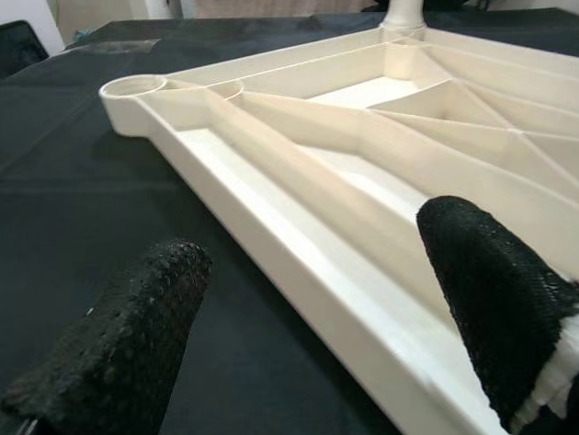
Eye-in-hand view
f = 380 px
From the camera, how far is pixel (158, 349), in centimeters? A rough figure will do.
It's roughly 7 centimeters from the lens.
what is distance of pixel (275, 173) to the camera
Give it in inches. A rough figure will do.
Close to 10 inches.
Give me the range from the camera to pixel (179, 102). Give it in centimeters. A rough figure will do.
About 29 centimeters from the camera.
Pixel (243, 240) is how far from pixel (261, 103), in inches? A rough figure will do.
About 6 inches apart.
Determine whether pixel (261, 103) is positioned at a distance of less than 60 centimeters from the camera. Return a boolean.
true
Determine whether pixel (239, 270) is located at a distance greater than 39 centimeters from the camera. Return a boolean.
false
